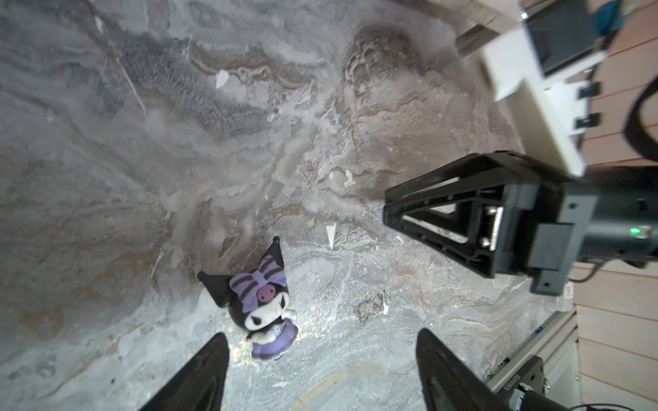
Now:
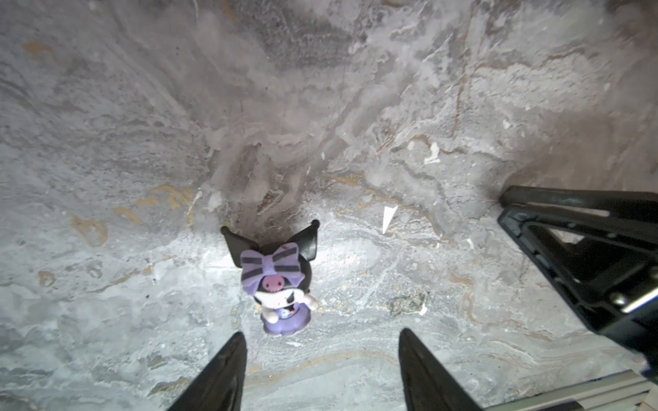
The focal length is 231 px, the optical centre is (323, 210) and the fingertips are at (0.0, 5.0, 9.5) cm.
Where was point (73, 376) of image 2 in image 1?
out of view
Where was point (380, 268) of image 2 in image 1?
[338, 280]
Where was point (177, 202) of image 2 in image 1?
[139, 267]
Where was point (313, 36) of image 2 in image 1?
[238, 114]
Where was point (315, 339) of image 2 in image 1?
[300, 371]
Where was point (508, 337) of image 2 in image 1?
[460, 312]
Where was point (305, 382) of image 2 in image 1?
out of view
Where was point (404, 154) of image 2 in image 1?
[328, 183]
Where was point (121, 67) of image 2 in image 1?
[77, 161]
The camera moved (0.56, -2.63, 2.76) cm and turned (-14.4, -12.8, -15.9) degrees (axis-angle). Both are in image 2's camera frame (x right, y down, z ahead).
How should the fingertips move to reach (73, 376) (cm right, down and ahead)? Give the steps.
Match in image 1: out of view, so can't triangulate
Depth by eye: about 13.4 cm
Right of the camera: about -14.6 cm
Down from the camera: about 9.1 cm
From the fingertips = (right, down, depth) - fingertips = (-14.6, 9.1, 13.4) - (0.0, 5.0, 9.5) = (-14.6, 4.1, 3.9) cm
Would the fingertips close on that exact spot? no
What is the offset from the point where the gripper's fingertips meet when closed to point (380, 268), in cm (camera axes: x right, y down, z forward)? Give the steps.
Match in image 1: (338, 280)
Lens distortion: small
With the camera's turn undone = (338, 280) rotated by (14.4, 12.8, 15.9) degrees = (377, 230)
Disparity in y = 230 - 268 = -38 px
Pixels from centre = 230 - 210 = 20 px
Depth = (focal length * move down - pixels from centre * move ahead) / disparity = (231 * (-2.63) - 20 * 2.76) / (-38) = (-607.53 - 55.2) / (-38) = -662.73 / (-38) = 17.4 cm
Right of the camera: about 4.3 cm
Down from the camera: about 4.1 cm
From the fingertips = (right, down, depth) - fingertips = (4.3, 4.1, 17.4) - (0.0, 5.0, 9.5) = (4.3, -0.9, 7.9) cm
Would the fingertips close on that exact spot? no
